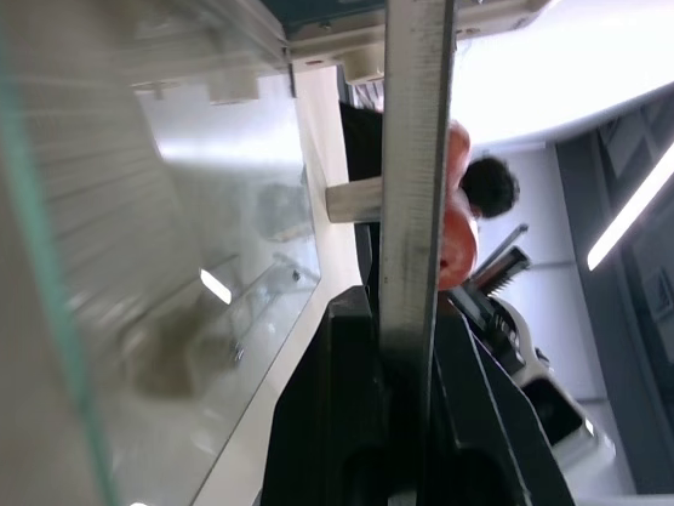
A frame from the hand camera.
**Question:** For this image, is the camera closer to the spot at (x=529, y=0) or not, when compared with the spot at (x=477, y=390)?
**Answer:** nope

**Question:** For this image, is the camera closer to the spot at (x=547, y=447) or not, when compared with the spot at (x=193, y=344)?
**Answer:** yep

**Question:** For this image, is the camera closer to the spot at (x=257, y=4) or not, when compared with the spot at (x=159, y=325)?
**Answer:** nope

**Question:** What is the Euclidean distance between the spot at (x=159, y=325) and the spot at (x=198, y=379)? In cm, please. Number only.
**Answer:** 3.0

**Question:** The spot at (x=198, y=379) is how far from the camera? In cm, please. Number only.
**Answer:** 17.7

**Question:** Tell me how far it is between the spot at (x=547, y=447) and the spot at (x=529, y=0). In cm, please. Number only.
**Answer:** 30.3

